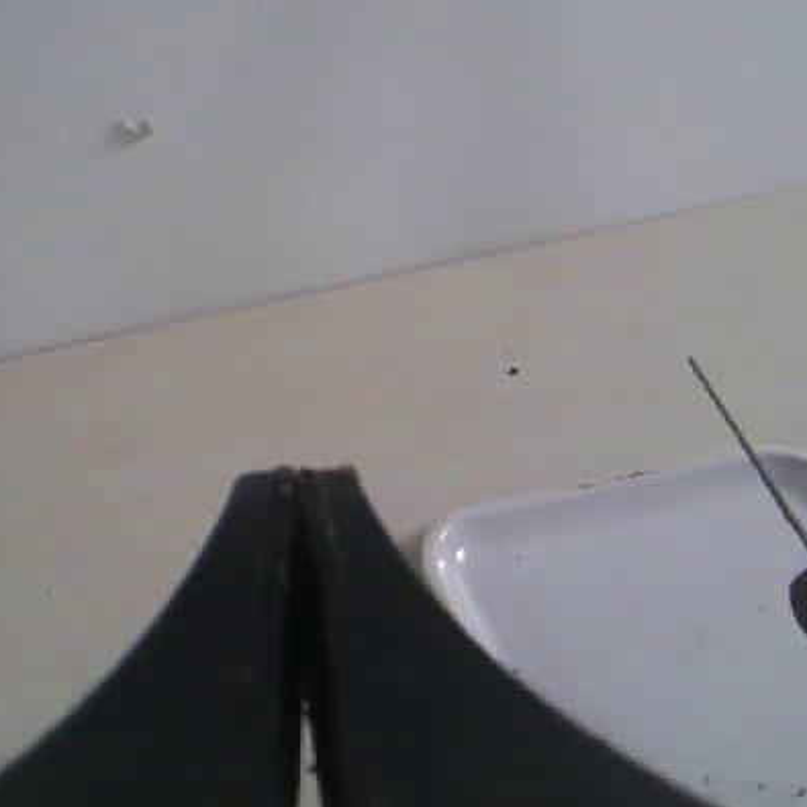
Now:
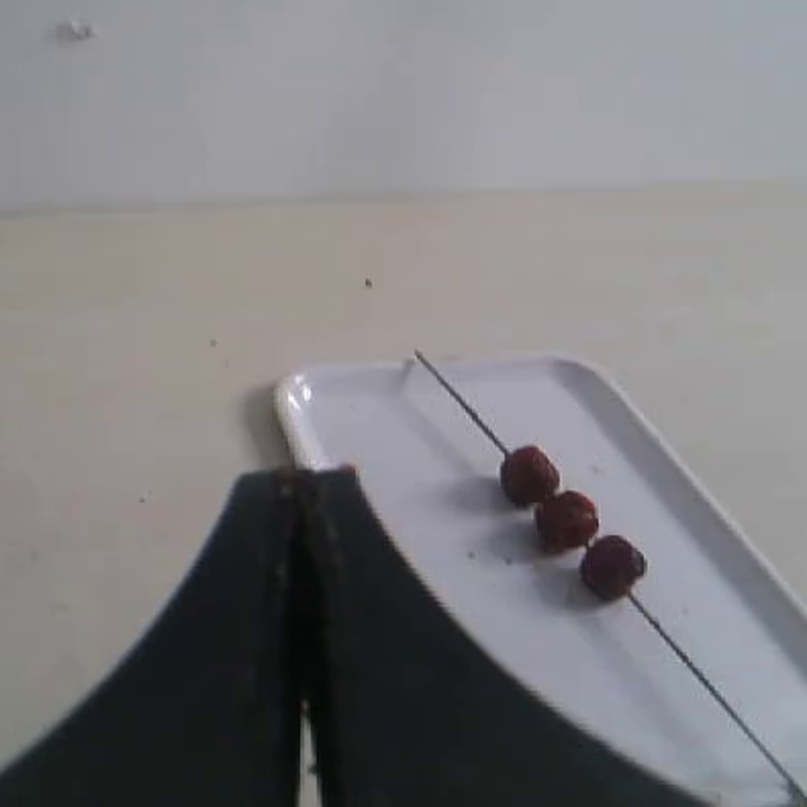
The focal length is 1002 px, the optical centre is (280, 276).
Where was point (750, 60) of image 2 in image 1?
out of view
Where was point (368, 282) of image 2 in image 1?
[513, 372]
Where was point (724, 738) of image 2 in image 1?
out of view
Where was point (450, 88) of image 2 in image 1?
[579, 121]
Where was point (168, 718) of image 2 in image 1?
on the gripper
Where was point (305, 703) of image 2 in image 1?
on the gripper
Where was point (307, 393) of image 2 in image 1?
[461, 553]
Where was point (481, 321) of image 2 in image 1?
[660, 410]
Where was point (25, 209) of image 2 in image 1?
[114, 335]
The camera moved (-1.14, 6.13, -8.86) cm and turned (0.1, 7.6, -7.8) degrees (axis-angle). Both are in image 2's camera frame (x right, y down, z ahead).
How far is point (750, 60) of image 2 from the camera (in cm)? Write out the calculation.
Match in image 1: out of view, so can't triangulate
Estimated depth ≈ 80.1 cm
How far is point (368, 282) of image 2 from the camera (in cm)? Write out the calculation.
Match in image 1: (513, 372)
Lens distortion: small
With the camera's turn undone = (513, 372) rotated by (-0.1, -7.6, 7.8) degrees = (362, 393)
Parallax in y = 393 - 282 = 111 px
Pixels from centre = 393 - 276 = 117 px
Depth = (focal length × move down - pixels from centre × move ahead) / parallax = (1002 × 6.13 - 117 × (-8.86)) / 111 = (6142.26 - (-1036.62)) / 111 = 7178.88 / 111 = 64.7 cm
